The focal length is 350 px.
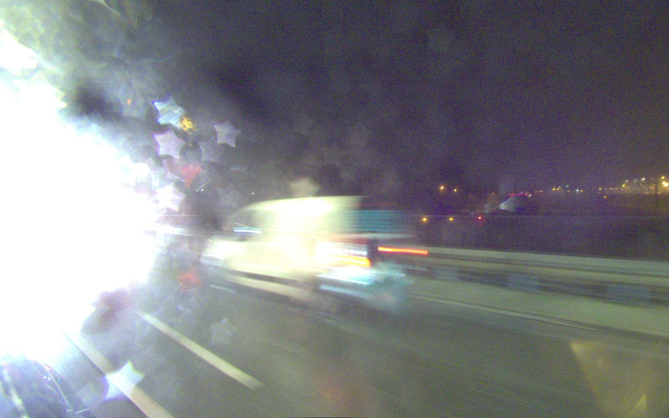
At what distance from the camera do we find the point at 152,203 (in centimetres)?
5747

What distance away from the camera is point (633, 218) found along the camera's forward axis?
684 cm

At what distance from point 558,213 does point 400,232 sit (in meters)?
5.70

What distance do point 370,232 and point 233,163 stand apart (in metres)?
76.2

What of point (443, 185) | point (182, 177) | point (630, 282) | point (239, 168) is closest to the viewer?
point (630, 282)

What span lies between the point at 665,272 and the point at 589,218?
325 centimetres

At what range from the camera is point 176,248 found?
14.7m

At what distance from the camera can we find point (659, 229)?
258 inches

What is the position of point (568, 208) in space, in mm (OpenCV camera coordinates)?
(5133, 23, 7458)

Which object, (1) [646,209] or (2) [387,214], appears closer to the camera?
(2) [387,214]

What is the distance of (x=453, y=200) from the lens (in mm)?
27897

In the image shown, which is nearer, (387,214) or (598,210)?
(387,214)

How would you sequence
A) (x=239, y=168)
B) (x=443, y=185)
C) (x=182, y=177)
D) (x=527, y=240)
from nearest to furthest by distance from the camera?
(x=527, y=240) → (x=443, y=185) → (x=182, y=177) → (x=239, y=168)

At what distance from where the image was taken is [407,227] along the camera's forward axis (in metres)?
4.22

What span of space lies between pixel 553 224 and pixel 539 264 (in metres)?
3.00

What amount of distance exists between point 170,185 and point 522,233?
6199 cm

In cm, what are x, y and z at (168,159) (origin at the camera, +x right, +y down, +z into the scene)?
(-3398, -989, 7358)

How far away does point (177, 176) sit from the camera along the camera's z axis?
6135cm

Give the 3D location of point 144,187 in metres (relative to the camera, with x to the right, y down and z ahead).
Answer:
(-30.27, -3.20, 56.87)

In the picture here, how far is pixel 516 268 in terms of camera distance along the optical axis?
546 centimetres

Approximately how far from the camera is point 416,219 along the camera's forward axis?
4332 millimetres

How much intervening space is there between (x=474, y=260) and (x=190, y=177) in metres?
61.3

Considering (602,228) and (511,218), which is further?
(511,218)
